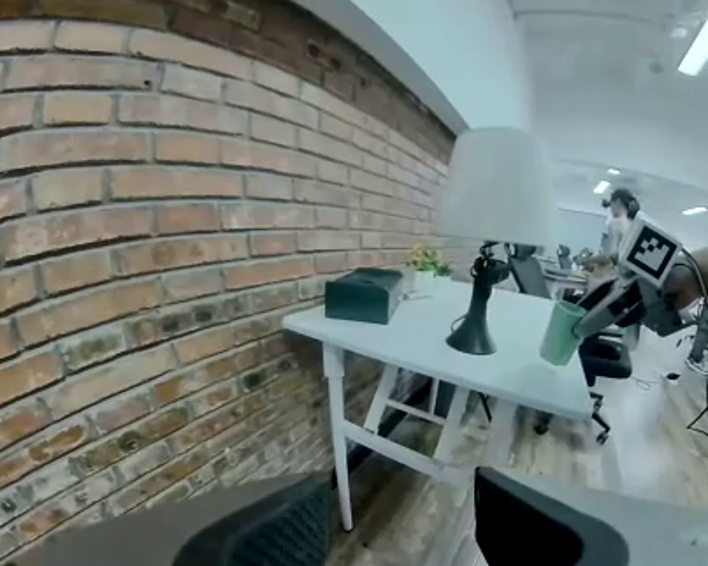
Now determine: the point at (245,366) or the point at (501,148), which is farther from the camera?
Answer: point at (245,366)
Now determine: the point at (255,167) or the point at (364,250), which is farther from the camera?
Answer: point at (364,250)
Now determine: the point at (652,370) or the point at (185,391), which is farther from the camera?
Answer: point at (652,370)
